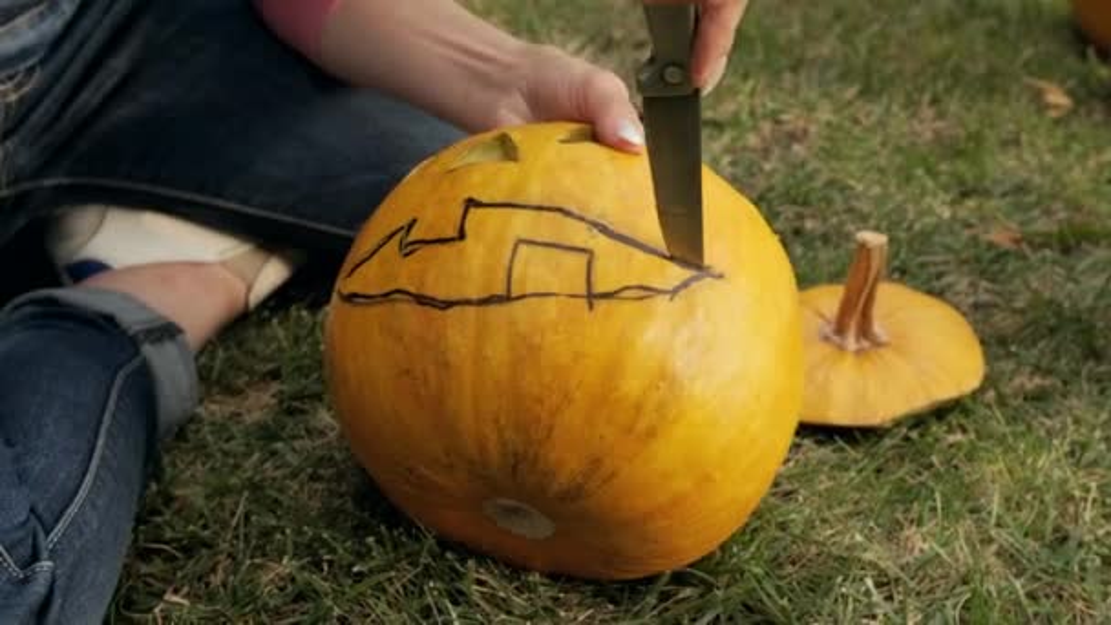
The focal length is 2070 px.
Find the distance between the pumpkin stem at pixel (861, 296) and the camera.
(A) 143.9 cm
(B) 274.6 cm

A

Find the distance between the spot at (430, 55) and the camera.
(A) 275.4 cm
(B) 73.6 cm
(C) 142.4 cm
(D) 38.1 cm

C

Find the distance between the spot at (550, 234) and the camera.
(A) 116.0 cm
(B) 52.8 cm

A

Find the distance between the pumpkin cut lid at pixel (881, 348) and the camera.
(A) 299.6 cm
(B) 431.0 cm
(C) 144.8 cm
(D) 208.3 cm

C

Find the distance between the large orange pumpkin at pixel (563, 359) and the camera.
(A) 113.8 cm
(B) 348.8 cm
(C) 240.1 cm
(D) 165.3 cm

A

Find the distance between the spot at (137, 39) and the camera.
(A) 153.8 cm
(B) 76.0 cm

A

